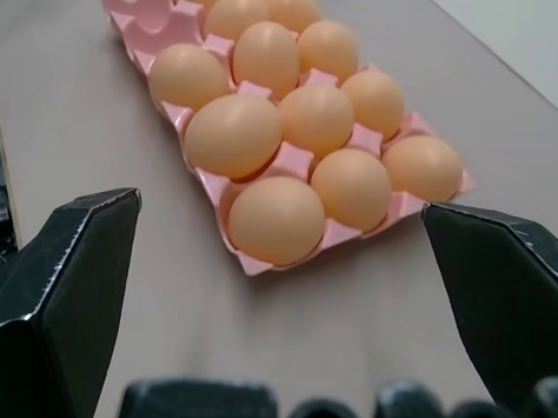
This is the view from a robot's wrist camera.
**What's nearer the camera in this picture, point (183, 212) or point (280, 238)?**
point (280, 238)

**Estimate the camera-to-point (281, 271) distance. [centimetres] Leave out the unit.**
22.3

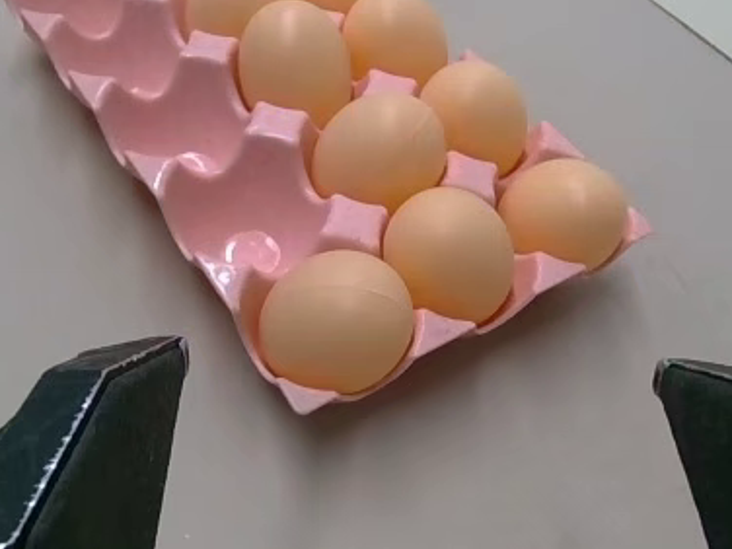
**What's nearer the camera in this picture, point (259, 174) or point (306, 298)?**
point (306, 298)

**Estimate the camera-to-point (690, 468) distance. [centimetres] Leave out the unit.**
9.4

